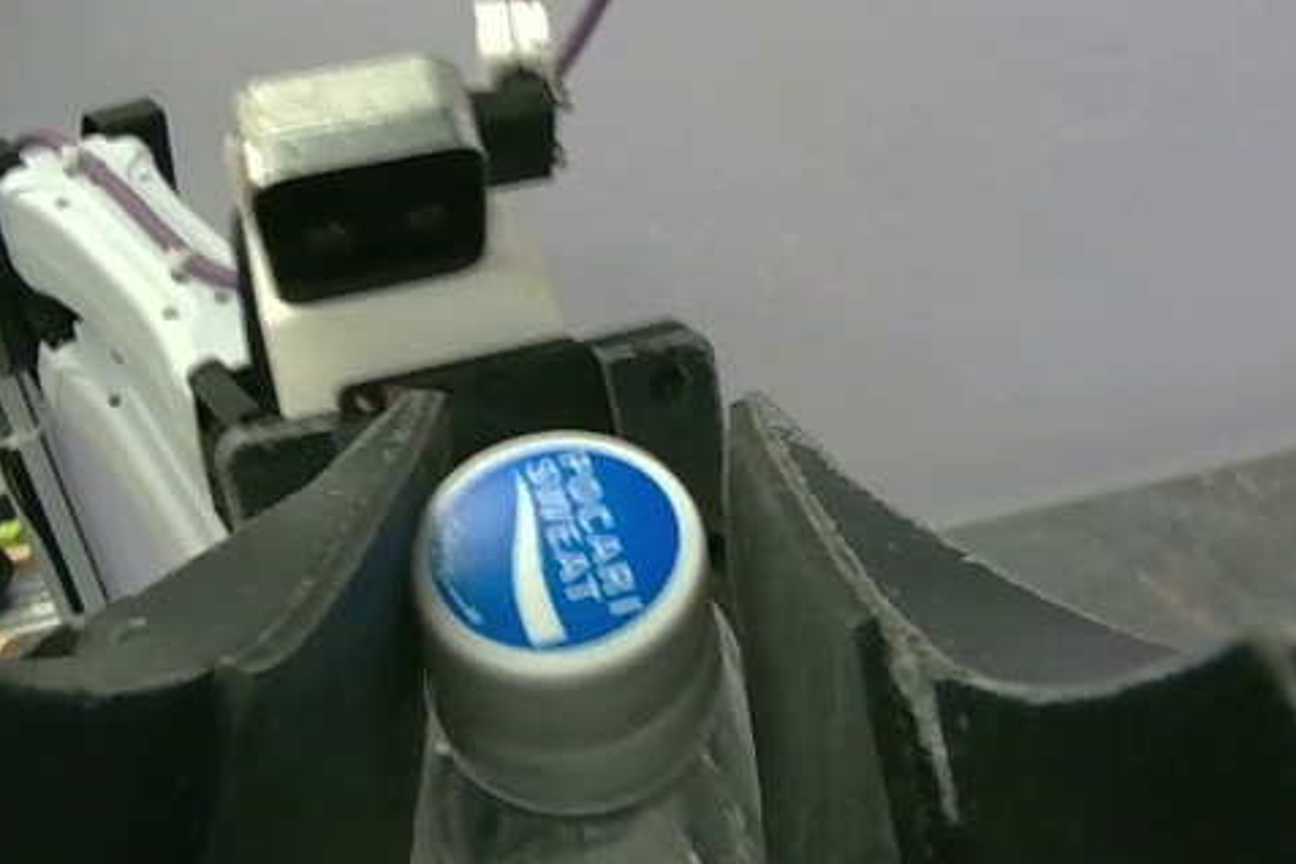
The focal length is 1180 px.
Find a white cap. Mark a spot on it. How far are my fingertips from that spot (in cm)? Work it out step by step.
Where the fingertips would meet: pixel (587, 413), depth: about 15.0 cm
White cap: pixel (561, 561), depth: about 11.0 cm
Ahead = object depth - fingertip depth = 11.0 - 15.0 = -4.0 cm
Right of the fingertips: about -0.2 cm
Down from the fingertips: about 1.0 cm
Distance = sqrt(ahead^2 + right^2 + down^2) = sqrt((-4.0)^2 + (-0.2)^2 + 1.0^2) = 4.1 cm
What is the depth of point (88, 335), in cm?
51.3
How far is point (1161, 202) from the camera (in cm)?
77.7
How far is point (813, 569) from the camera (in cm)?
9.0
